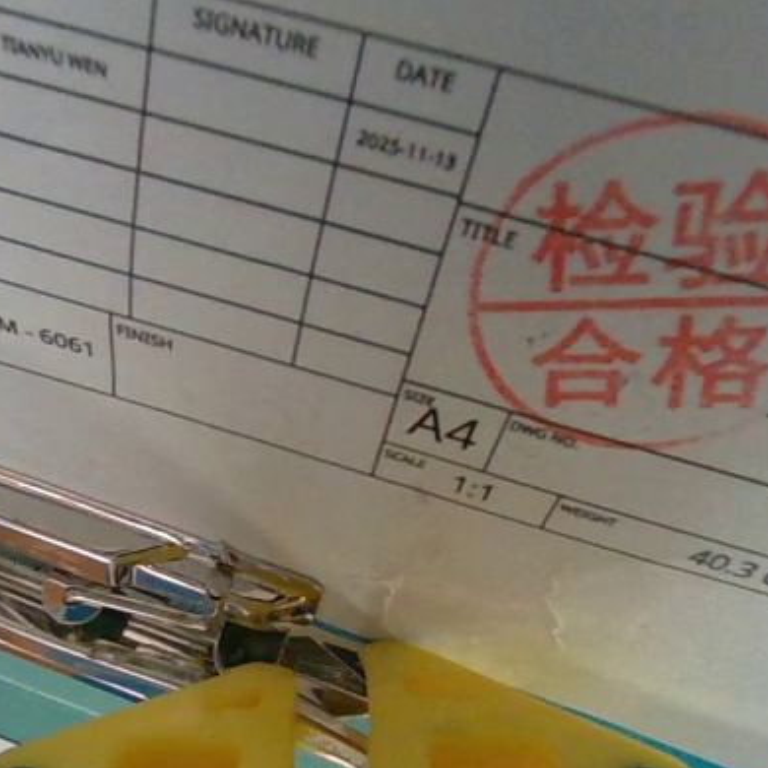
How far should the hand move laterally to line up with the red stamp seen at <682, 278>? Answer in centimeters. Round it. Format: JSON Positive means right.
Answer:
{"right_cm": 2}
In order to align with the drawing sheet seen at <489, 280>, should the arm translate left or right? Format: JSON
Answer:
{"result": "right"}
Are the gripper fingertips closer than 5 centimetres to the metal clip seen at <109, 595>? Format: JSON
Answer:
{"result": true}
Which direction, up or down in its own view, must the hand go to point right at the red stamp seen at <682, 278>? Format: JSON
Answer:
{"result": "up"}
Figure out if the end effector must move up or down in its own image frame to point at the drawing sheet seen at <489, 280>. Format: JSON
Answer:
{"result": "up"}
